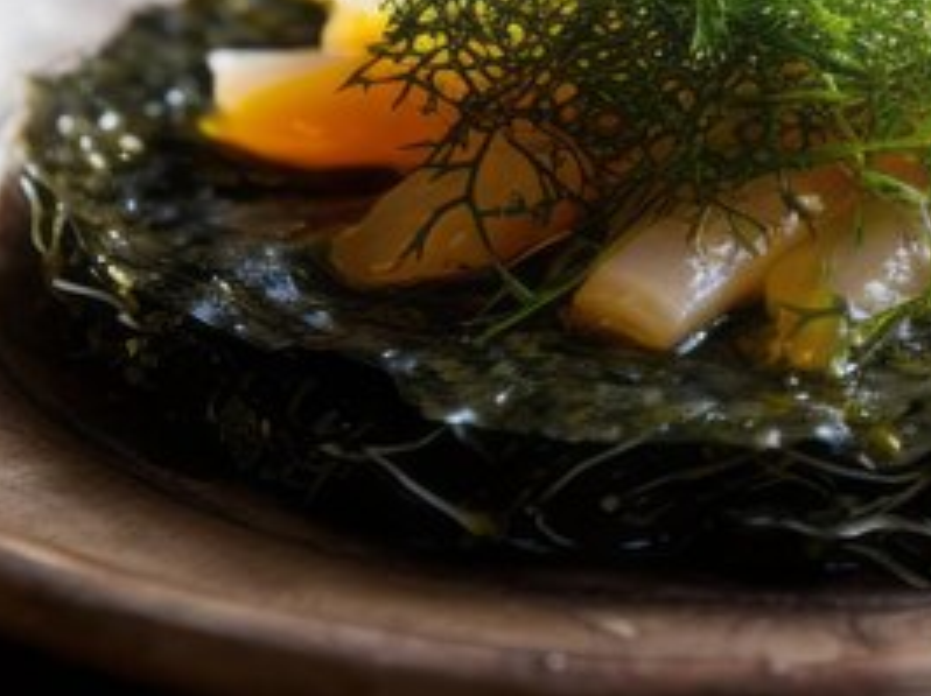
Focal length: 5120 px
Q: Let me check the distance from the green seaweed at (715, 407) to the yellow citrus segment at (316, 113).
A: about 75 mm
Q: How far away does the yellow citrus segment at (316, 113) sit from the point where this was shot?
A: about 537 mm
